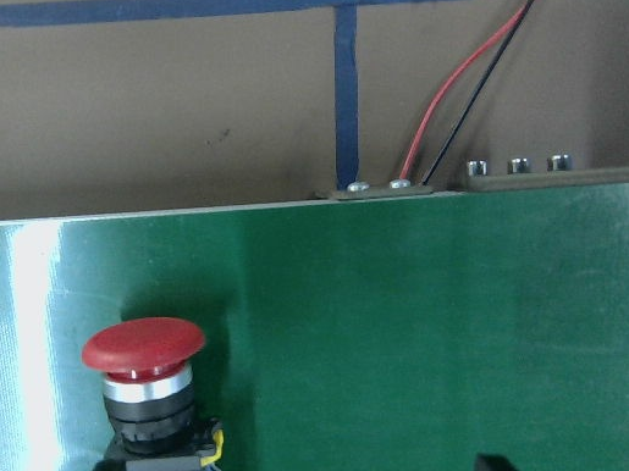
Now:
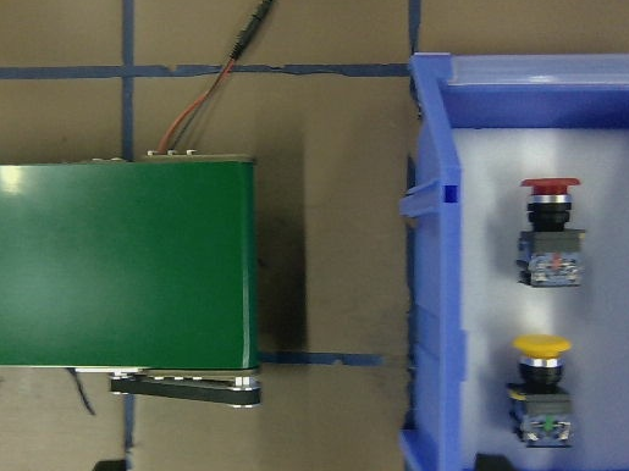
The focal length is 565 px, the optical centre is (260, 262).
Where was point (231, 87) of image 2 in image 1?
[547, 16]
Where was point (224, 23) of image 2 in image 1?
out of view
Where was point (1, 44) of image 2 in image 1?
out of view
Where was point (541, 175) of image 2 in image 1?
out of view
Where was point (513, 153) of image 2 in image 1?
out of view
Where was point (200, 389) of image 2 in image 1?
out of view
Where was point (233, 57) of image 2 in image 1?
out of view
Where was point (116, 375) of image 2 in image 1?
out of view
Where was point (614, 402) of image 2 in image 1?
out of view
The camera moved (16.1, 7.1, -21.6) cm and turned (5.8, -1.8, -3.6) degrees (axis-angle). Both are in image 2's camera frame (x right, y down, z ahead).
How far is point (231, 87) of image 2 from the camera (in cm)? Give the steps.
In image 1: (547, 16)
Lens distortion: small
Corrected for the turn = (547, 16) rotated by (-5.8, 1.8, 3.6) degrees = (572, 96)
Shift in x = 572 - 231 = 341 px
Pixels from centre = 572 - 260 = 312 px
Depth = (focal length * move right - pixels from centre * move ahead) / shift = (565 * 16.1 - 312 * (-21.6)) / 341 = (9096.5 - (-6739.2)) / 341 = 15835.7 / 341 = 46.4 cm
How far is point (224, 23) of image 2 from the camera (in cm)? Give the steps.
In image 1: out of view, so can't triangulate
Depth ~ 46.1 cm
